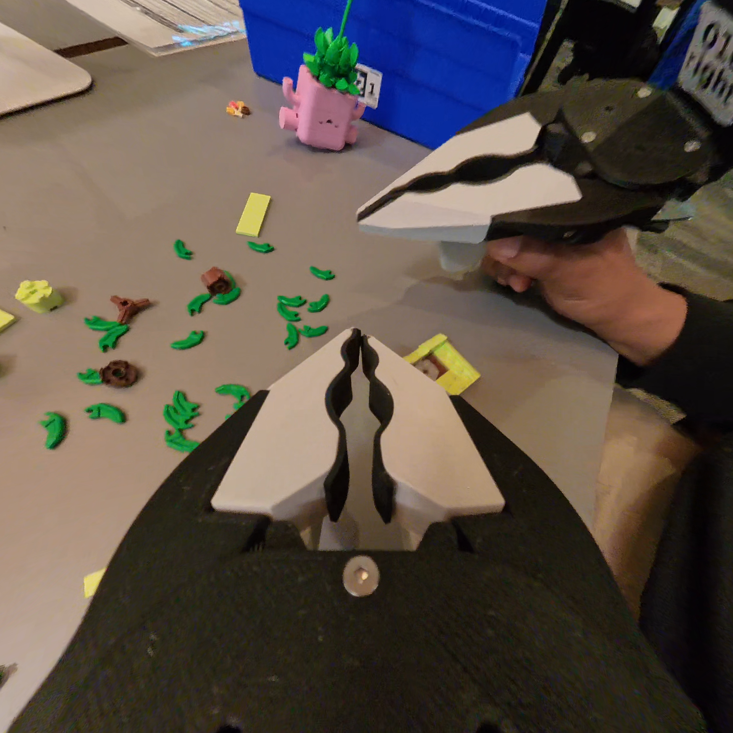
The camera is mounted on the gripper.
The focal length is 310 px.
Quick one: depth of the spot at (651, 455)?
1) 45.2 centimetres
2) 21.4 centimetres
2

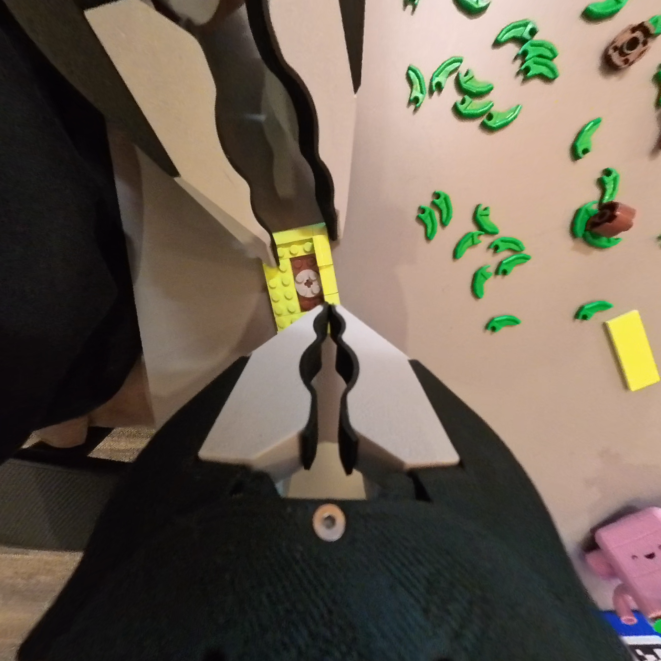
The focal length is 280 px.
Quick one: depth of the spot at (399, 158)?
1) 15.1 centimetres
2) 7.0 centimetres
1

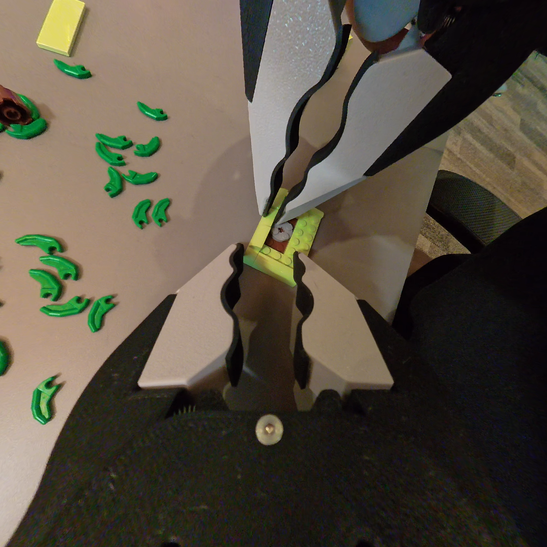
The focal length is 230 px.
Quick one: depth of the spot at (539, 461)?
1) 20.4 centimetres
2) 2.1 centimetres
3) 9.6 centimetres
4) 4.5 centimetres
3

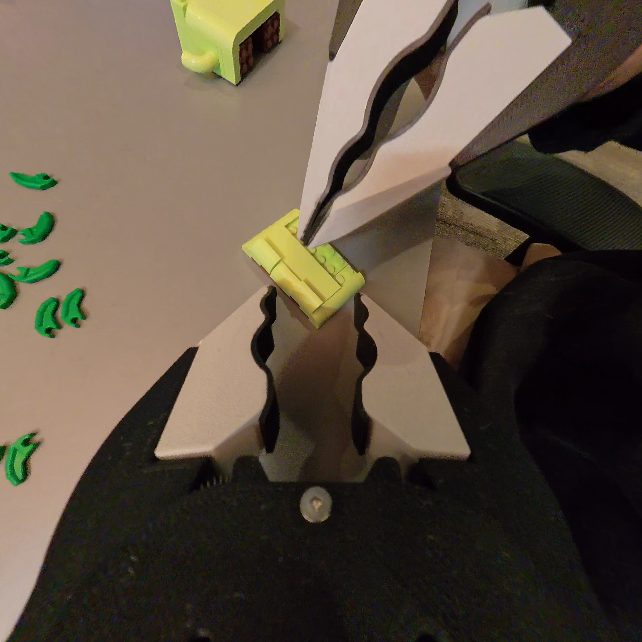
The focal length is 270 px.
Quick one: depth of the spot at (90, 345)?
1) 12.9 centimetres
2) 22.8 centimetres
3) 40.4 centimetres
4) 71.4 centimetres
1

